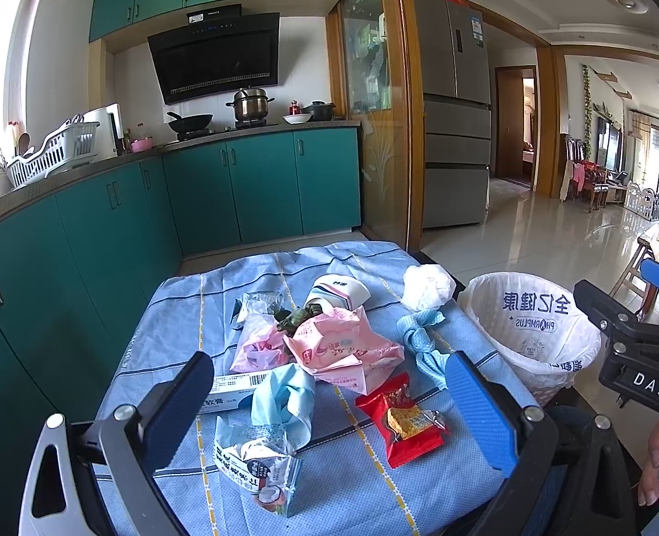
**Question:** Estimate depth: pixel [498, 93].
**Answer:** approximately 349.9cm

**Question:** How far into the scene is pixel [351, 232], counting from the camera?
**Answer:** approximately 202.9cm

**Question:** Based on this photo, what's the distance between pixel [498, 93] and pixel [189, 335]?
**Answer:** approximately 532.5cm

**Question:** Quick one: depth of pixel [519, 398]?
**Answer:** approximately 24.5cm

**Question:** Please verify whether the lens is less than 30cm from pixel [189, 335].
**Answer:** no

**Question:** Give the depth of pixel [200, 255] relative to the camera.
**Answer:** approximately 180.8cm

